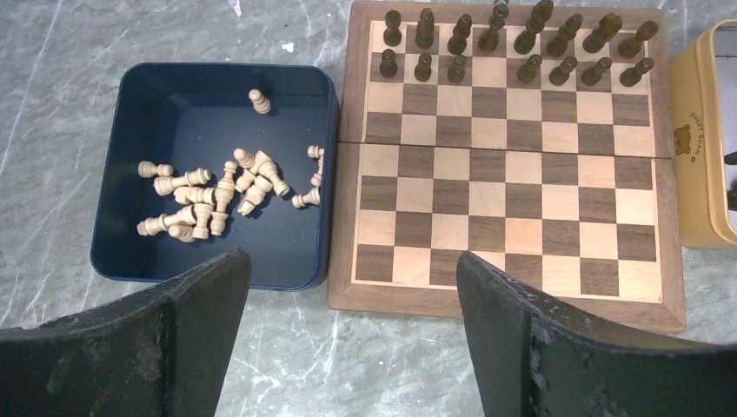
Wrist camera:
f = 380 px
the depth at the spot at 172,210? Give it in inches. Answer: Approximately 13.9 inches.
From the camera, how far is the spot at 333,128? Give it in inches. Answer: Approximately 12.4 inches.
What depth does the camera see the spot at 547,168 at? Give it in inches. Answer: Approximately 12.6 inches.
